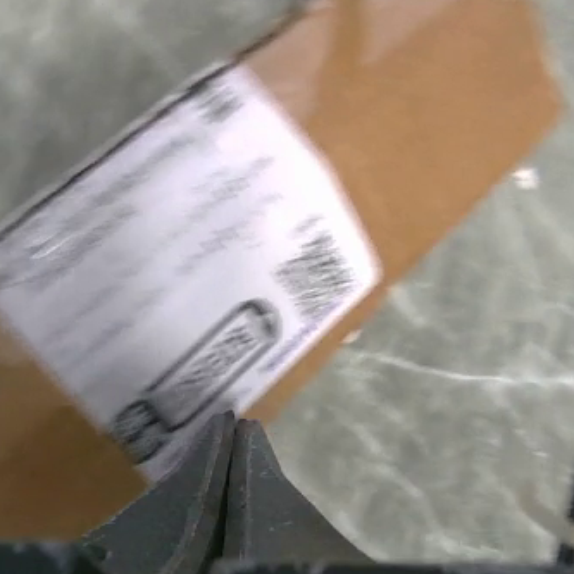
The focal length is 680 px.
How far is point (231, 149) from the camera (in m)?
0.148
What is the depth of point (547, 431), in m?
0.297
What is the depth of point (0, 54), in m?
0.200
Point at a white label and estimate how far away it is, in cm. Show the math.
Location: (169, 285)
Endpoints: (57, 378), (322, 161)
Size in the image = √((322 − 57)² + (378 − 161)²) = 343 px
Actual size ≈ 7.7 cm
Depth = focal length × actual size / size in the image = 680 × 7.7 / 343 = 15.3 cm
